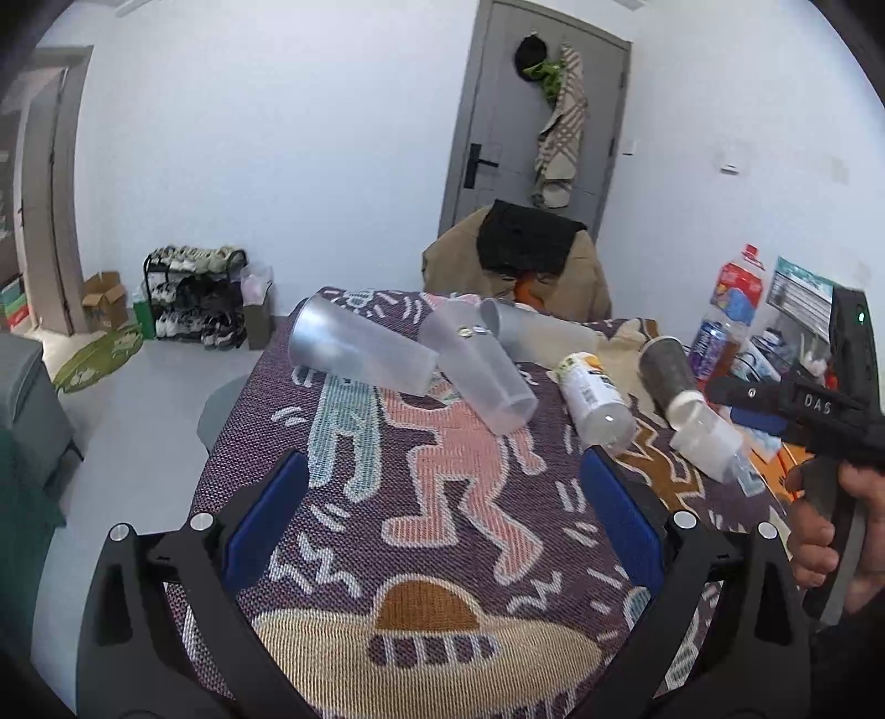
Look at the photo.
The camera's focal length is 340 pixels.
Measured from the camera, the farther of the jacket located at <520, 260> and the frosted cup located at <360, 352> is the jacket.
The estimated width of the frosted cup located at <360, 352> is 6.5 centimetres.
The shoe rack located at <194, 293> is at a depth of 145.6 centimetres.
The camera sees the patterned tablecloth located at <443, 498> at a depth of 26.5 centimetres.
